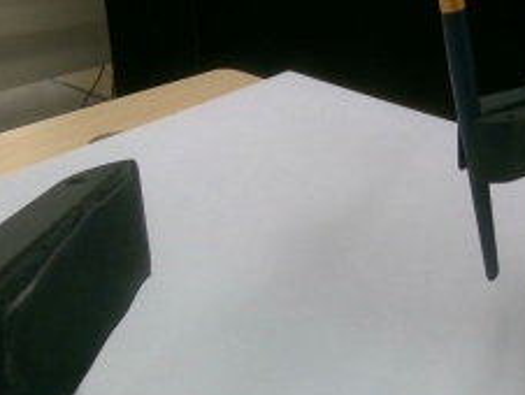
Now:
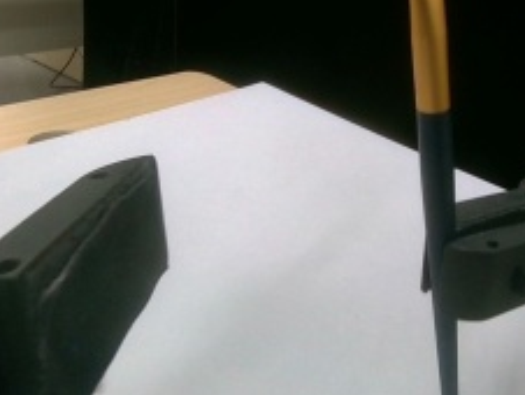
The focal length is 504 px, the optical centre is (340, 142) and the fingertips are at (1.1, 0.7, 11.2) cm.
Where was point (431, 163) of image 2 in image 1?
[455, 56]
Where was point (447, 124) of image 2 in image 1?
[464, 22]
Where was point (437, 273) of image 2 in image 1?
[470, 149]
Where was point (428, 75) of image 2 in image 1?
out of view
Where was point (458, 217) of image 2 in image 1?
[482, 105]
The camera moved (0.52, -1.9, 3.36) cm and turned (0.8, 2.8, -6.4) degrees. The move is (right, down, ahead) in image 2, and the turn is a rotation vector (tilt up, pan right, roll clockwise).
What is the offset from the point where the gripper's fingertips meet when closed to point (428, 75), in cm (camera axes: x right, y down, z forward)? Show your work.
In image 1: out of view, so can't triangulate
Estimated depth ≈ 11.0 cm
Right of the camera = (x - centre x) · depth / focal length = (428 - 340) · 11.0 / 504 = 1.9 cm
Down from the camera = (y - centre y) · depth / focal length = (75 - 142) · 11.0 / 504 = -1.5 cm
From the fingertips = (right, down, depth) - fingertips = (1.9, -1.5, 11.0) - (1.1, 0.7, 11.2) = (0.8, -2.2, -0.2) cm
Would closing now pinch that exact spot? no
